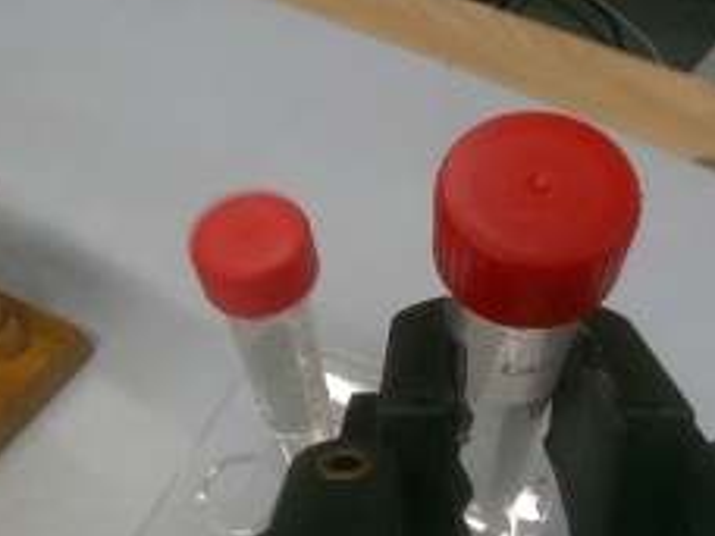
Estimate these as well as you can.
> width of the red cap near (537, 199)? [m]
0.016 m.
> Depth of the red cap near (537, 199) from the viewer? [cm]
5.5 cm.
